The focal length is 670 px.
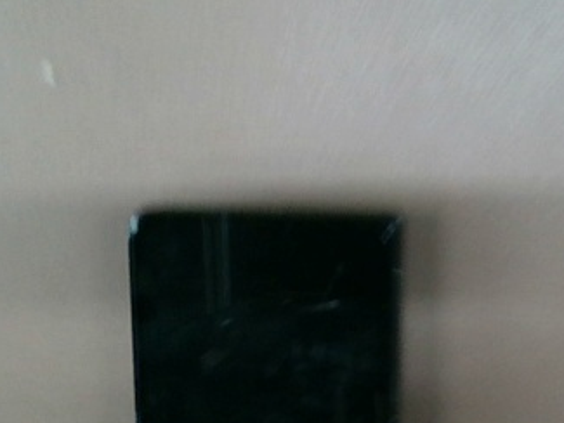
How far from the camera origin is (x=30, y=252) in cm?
19.1

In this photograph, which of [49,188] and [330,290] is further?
[49,188]

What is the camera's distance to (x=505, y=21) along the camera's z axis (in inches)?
6.33

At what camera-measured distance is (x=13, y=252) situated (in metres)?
0.192

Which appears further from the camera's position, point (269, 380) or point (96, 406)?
point (96, 406)

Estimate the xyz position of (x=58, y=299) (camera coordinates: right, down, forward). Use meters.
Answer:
(-0.061, 0.024, 0.192)

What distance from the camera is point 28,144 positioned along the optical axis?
0.615 ft

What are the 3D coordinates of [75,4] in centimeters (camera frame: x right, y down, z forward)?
(-5.2, -5.2, 18.0)

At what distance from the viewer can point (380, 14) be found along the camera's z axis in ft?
0.545

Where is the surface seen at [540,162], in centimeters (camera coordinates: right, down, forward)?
(6.5, -1.2, 16.3)

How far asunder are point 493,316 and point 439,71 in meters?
0.064

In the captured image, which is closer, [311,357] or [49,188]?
[311,357]

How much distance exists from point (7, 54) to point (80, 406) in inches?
3.83

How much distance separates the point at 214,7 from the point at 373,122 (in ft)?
0.160

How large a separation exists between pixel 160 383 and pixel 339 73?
9.1 cm

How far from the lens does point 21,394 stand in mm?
198

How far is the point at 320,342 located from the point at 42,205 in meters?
0.084

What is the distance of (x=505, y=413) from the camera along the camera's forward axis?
17.3 centimetres

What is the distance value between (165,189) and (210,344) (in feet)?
0.139

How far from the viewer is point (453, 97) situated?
16.5 centimetres

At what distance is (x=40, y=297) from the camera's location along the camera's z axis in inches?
7.58
